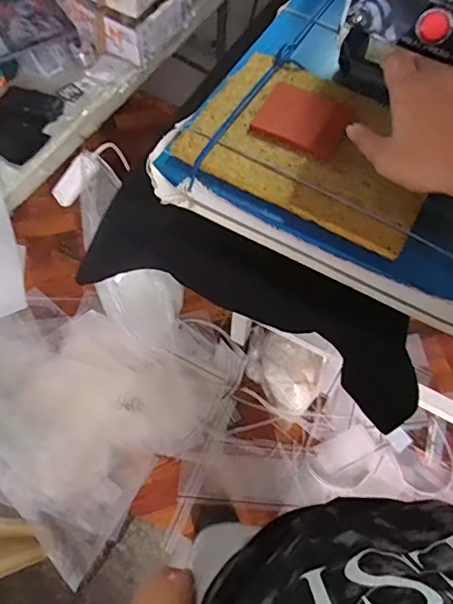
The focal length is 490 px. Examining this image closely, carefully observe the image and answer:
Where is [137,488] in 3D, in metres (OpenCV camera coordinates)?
(-0.233, 0.491, 1.330)

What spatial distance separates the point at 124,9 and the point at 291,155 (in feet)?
1.985

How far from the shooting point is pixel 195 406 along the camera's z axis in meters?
1.436

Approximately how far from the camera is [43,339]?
5.035ft

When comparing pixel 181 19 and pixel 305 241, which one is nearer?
pixel 305 241

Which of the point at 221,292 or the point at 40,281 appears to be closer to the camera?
the point at 221,292

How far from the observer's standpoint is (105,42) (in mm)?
930

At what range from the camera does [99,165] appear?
3.131 ft

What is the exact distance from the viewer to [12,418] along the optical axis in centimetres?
147.3

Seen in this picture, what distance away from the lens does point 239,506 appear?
1300 mm

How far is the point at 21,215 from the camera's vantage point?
167.4 cm

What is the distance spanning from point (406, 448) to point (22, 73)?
1325mm

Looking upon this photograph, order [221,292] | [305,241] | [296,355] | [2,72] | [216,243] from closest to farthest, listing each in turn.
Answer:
[305,241] → [216,243] → [221,292] → [2,72] → [296,355]

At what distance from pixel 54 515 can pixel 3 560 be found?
11.00 inches

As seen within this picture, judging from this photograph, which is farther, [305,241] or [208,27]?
[208,27]

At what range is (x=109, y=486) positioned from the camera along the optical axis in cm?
133.2

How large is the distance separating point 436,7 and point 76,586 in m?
1.362

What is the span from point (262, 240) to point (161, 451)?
1.018 meters

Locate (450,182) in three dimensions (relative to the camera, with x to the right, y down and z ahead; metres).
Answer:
(0.163, -0.086, 0.345)

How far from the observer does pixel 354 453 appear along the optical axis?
4.530 ft

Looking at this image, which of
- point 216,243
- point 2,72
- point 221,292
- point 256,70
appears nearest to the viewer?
point 256,70

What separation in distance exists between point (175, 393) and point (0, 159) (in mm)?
835

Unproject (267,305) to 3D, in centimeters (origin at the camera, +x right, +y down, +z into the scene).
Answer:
(5.5, 0.4, 65.5)
